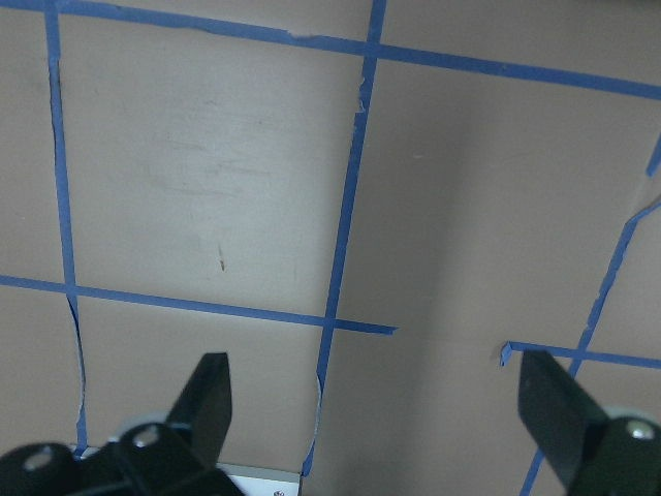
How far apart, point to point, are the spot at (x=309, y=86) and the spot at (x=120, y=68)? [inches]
5.7
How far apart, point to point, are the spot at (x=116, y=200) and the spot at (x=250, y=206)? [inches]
4.5
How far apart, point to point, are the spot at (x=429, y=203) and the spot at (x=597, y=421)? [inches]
12.2
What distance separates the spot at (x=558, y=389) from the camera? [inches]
4.7
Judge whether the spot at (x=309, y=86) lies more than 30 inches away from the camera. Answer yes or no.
No.
